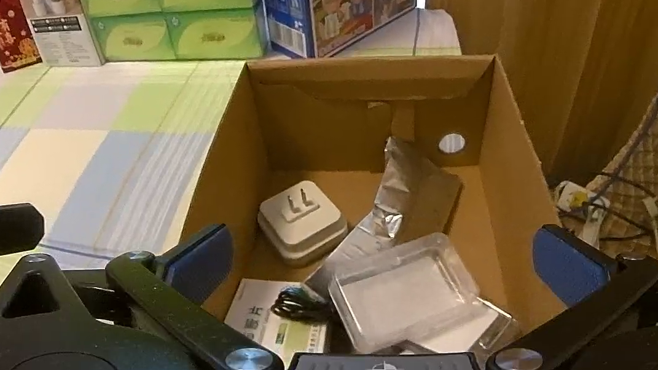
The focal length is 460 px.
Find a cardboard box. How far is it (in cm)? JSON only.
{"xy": [508, 123], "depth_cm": 33.5}
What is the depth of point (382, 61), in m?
0.365
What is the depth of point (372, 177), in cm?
43.9
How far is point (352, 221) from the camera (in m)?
0.400
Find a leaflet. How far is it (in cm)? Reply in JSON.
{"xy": [256, 319], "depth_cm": 28.0}
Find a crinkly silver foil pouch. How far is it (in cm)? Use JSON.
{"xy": [397, 190], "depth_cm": 35.0}
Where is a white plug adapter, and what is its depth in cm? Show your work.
Pixel: (302, 224)
Edge pixels: (271, 243), (330, 201)
Size in pixels = √((330 - 271)² + (243 - 201)²) = 72 px
True size ≈ 6.1 cm
Distance from the camera = focal length · true size / size in pixels = 460 · 6.1 / 72 = 39.0 cm
